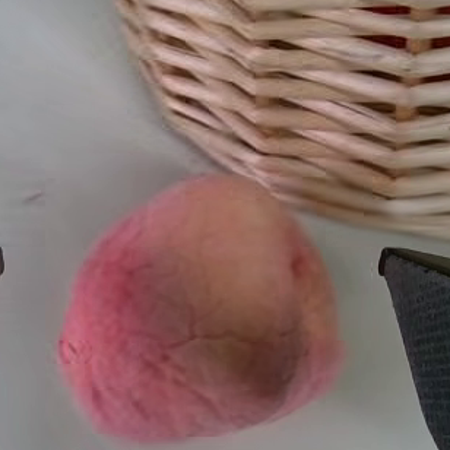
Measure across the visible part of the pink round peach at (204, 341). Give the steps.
Physical size: about 5.5 cm
Edges: (138, 209), (247, 427)
Apparent size = sqrt((247 - 138)^2 + (427 - 209)^2) = 244 px
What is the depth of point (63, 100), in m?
0.212
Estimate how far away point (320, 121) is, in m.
0.133
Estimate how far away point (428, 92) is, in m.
0.111
